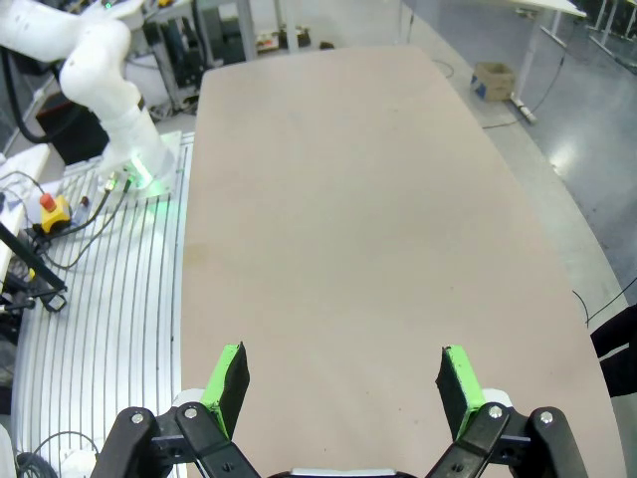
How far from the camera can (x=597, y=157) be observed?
71.51 inches

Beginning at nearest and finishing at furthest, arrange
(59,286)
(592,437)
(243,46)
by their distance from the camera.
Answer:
1. (592,437)
2. (59,286)
3. (243,46)

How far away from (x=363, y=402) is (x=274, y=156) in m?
0.456

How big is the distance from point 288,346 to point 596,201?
2065mm

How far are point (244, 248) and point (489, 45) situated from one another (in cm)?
330.4

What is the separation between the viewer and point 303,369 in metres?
0.440

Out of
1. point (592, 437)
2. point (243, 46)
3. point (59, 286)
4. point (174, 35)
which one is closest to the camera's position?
point (592, 437)

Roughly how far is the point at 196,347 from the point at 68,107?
2.092 m

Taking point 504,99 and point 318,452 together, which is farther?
point 504,99

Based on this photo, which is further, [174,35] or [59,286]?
[174,35]

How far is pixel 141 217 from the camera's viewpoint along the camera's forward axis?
2.583ft

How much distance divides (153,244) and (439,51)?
2.851 meters

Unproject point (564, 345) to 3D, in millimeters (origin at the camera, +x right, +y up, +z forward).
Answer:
(353, -134, 417)

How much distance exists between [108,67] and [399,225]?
2.075 ft

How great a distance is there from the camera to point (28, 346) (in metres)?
0.613

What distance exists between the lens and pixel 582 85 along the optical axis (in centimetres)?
232.0

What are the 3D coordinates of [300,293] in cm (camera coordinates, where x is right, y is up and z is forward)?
(-2.6, -5.8, 49.9)

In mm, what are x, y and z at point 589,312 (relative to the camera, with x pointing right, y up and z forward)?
(1241, -278, 1296)

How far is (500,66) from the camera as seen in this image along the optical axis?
205.9 centimetres

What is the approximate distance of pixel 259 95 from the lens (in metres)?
0.776

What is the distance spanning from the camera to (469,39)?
8.988 feet

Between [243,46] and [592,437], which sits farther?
[243,46]

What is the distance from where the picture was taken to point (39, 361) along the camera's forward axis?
591mm
